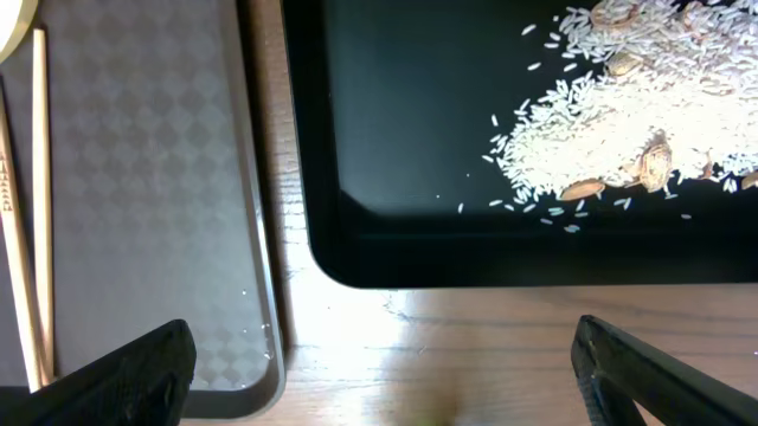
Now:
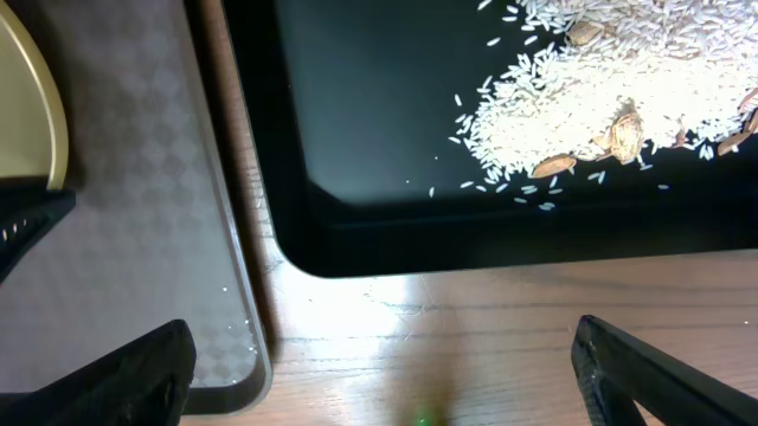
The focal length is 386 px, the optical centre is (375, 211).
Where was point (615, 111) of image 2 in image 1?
[646, 141]
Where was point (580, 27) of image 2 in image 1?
[620, 58]
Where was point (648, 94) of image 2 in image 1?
[680, 126]
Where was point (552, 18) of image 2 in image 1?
[593, 47]
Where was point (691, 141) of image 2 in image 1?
[716, 174]
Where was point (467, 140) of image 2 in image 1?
[500, 159]
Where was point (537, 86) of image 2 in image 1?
[572, 112]
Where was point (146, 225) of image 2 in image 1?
[170, 223]
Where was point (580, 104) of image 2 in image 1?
[614, 132]
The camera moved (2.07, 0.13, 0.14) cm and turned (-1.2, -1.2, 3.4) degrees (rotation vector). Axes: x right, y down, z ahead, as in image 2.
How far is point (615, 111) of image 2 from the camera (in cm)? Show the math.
Match in image 1: (646, 141)
Lens distortion: small
Without the rotation = (646, 141) rotated by (1.2, 1.2, -3.4) degrees = (655, 115)
Disparity in x = 655 − 615 = 40 px
Pixels from centre = 655 − 375 = 280 px
Depth = (focal length × move right − pixels from centre × move ahead) ÷ disparity = (386 × 2.07 − 280 × 0.14) ÷ 40 = (799.02 − 39.2) ÷ 40 = 759.82 ÷ 40 = 19.0 cm
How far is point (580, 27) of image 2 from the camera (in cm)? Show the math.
Match in image 1: (620, 58)
Lens distortion: small
Without the rotation = (620, 58) rotated by (1.2, 1.2, -3.4) degrees = (624, 32)
Disparity in x = 624 − 580 = 44 px
Pixels from centre = 624 − 375 = 249 px
Depth = (focal length × move right − pixels from centre × move ahead) ÷ disparity = (386 × 2.07 − 249 × 0.14) ÷ 44 = (799.02 − 34.86) ÷ 44 = 764.16 ÷ 44 = 17.4 cm
